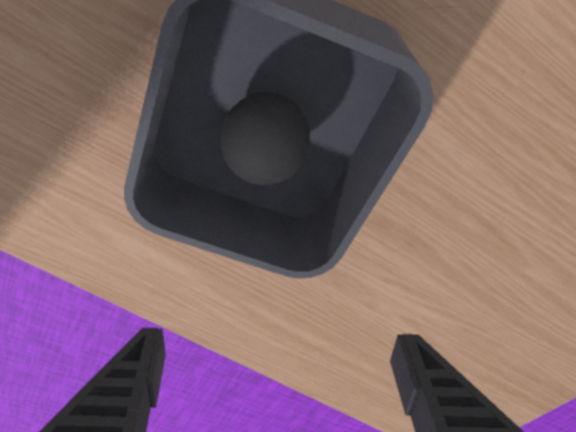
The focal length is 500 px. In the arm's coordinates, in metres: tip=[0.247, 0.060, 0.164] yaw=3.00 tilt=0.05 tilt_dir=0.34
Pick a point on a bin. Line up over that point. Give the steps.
Bin: at (296, 64)
Spot straight below the gripper: (279, 163)
Offset right in the picture ~ 0.006 m
Offset up in the picture ~ 0.030 m
Picture right, in the arm's axes = (cos(yaw), sin(yaw)) = (cos(3.00), sin(3.00)) = (-0.990, 0.141)
Picture up, in the arm's axes = (-sin(yaw), cos(yaw)) = (-0.141, -0.990)
Move = offset right * picture right + offset up * picture up = 0.006 * (-0.990, 0.141) + 0.030 * (-0.141, -0.990) = (-0.010, -0.029) m
New position = tip + move = (0.247, 0.060) + (-0.010, -0.029) = (0.237, 0.031) m
Length of the move = sqrt((-0.010)**2 + (-0.029)**2) = 0.031 m
Already lined up (within 0.02 m)? 0.031 >= 0.02, so no
